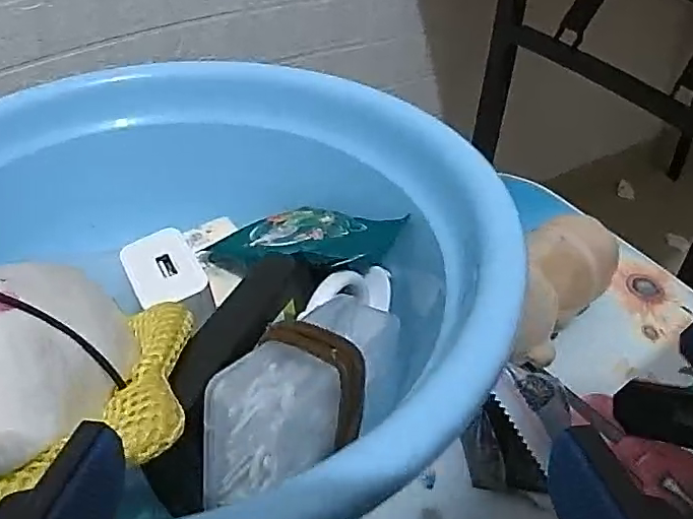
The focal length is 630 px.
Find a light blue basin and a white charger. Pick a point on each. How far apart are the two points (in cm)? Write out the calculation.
Light blue basin: at (463, 231), depth ≈ 20.4 cm
White charger: at (164, 271), depth ≈ 21.4 cm
Difference across the image ≈ 10.4 cm
Depth difference = 21.4 - 20.4 = 1.0 cm
Distance = √(difference across the image² + depth difference²) = √(10.4² + 1.0²) = 10.4 cm
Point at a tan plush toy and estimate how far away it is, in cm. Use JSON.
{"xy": [570, 271], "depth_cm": 26.0}
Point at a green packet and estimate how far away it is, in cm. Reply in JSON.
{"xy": [306, 231], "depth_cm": 25.0}
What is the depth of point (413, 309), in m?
0.223
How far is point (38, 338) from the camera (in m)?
0.146
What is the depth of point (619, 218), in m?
1.322
